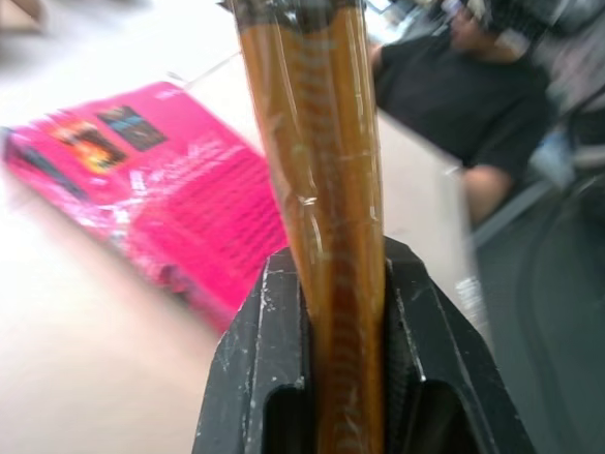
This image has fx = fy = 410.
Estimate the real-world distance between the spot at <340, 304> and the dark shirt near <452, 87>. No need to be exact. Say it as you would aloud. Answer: Ninety-three centimetres
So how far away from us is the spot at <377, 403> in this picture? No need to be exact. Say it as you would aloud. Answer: Six centimetres
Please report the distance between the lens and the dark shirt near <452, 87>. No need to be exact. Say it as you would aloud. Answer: Eighty-eight centimetres
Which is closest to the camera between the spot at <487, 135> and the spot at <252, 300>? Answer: The spot at <252, 300>
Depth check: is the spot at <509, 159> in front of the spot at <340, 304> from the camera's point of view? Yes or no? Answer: No
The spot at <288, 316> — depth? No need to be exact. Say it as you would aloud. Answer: Six centimetres
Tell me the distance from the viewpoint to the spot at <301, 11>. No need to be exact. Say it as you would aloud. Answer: Six centimetres
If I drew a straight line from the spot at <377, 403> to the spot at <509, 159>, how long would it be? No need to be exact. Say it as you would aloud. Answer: Eighty-eight centimetres
